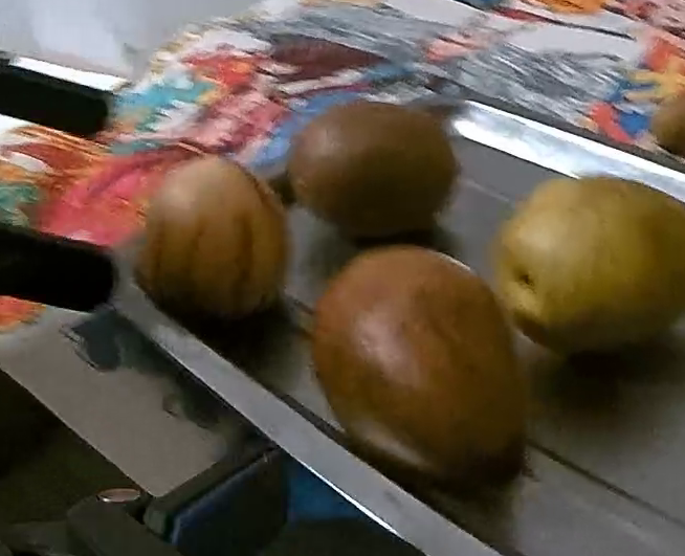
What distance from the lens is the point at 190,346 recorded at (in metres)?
0.239

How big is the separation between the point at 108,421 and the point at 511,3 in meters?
0.409

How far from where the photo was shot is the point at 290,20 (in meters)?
0.482

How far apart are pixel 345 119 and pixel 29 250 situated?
0.138 metres

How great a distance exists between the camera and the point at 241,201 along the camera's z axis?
24.6 cm

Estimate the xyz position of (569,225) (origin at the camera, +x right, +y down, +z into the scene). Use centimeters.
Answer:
(6.3, -1.5, 21.3)

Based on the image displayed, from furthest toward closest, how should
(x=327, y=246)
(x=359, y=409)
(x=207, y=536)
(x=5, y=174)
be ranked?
(x=5, y=174)
(x=327, y=246)
(x=359, y=409)
(x=207, y=536)

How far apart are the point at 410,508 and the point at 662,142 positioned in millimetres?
238

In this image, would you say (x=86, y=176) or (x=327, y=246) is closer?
(x=327, y=246)

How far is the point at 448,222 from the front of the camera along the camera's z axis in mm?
309

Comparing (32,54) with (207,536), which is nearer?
(207,536)

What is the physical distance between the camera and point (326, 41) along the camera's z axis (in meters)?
0.458

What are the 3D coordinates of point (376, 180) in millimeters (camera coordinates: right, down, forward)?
(12, -34, 275)

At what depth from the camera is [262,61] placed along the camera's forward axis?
0.429m

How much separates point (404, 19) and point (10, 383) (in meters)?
0.341

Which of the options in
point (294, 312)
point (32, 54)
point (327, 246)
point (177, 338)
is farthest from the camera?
point (32, 54)

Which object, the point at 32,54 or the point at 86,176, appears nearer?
the point at 86,176

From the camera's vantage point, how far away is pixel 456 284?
0.192 m

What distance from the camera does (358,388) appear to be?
191mm

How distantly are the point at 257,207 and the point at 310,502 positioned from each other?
0.095 m

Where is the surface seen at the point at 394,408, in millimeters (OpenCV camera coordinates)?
(12, 31, 183)

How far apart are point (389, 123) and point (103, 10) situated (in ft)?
3.133

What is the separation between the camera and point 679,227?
211 millimetres
